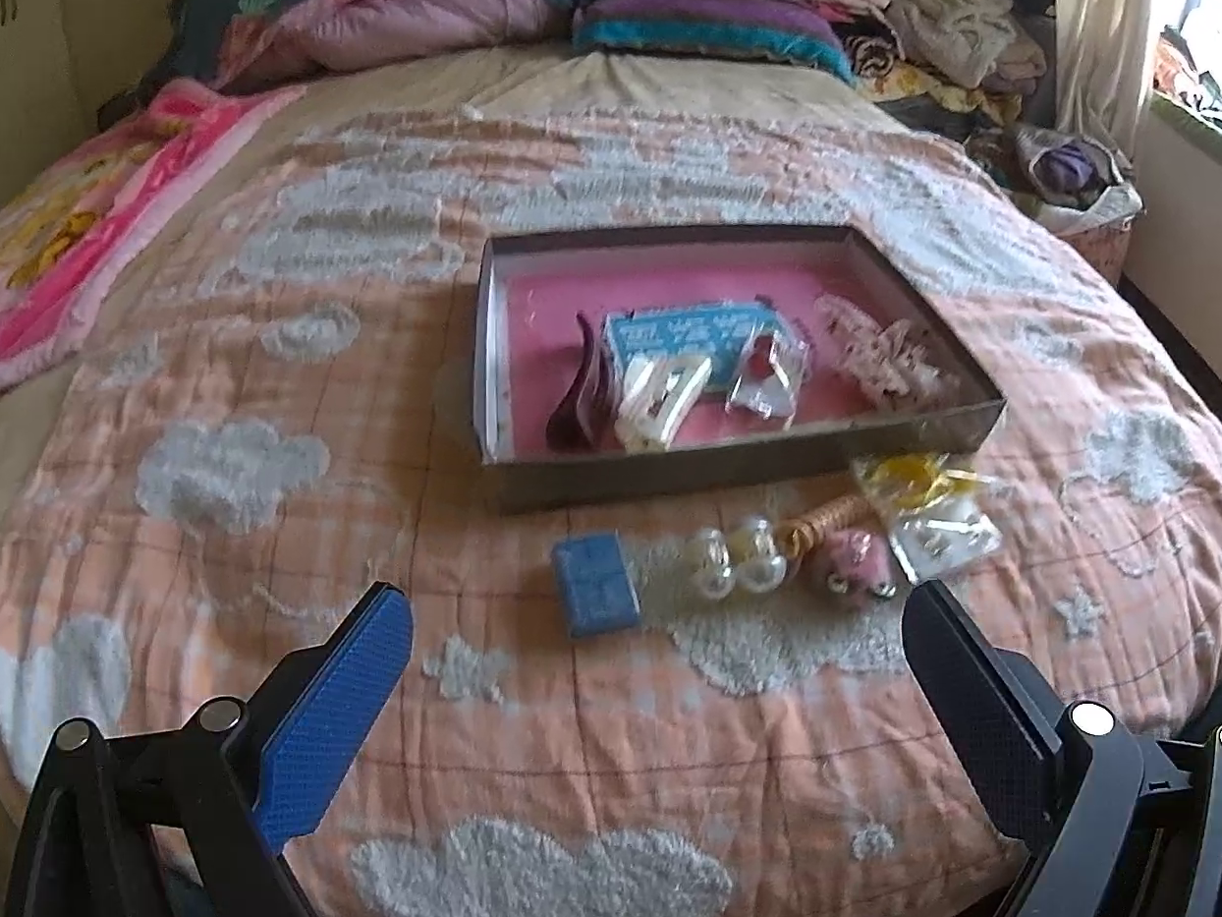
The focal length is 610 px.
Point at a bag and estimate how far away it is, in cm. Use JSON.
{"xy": [916, 478], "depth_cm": 29.8}
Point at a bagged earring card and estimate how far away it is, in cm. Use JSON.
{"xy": [945, 537], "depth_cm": 29.2}
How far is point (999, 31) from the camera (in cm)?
134.8
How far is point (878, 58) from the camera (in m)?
1.407
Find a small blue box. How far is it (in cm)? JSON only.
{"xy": [596, 586], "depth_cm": 24.9}
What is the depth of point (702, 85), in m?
0.942
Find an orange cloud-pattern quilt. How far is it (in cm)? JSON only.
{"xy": [557, 733], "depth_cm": 22.4}
